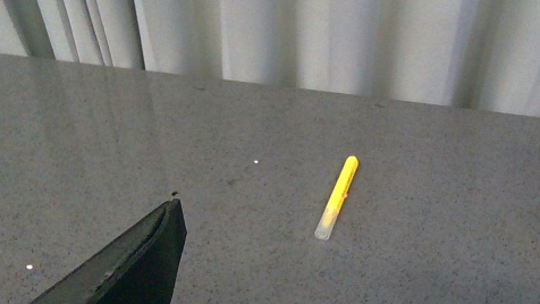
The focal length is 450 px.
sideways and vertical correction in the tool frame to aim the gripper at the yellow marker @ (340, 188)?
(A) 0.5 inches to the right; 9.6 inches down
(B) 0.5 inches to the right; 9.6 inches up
(A)
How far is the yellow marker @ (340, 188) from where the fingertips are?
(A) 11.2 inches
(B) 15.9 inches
(B)
